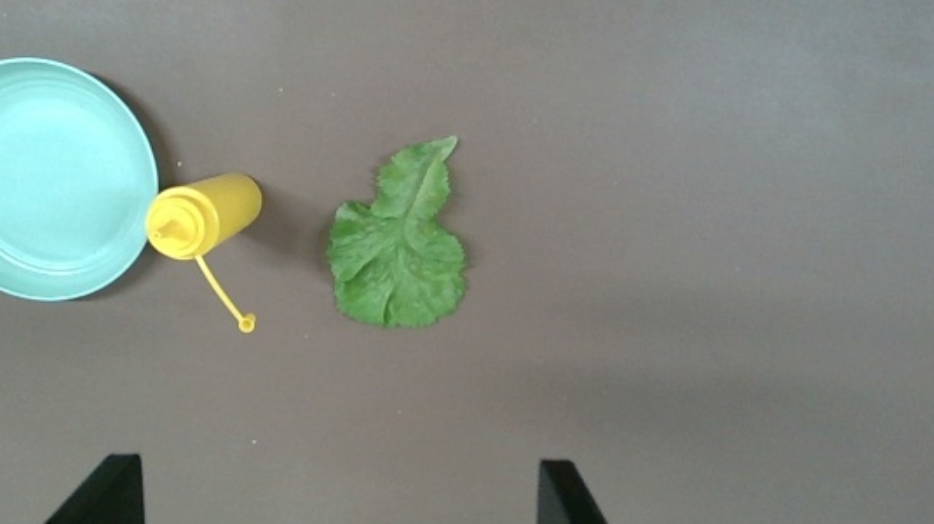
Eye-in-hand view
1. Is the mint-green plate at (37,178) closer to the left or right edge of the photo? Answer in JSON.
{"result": "left"}
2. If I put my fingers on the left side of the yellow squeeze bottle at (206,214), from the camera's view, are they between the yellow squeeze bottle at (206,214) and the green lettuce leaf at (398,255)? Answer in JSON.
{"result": "no"}
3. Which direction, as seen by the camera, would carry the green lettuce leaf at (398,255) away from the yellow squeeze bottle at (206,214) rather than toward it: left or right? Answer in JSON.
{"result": "right"}
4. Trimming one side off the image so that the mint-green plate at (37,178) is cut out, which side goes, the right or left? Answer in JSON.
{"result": "left"}
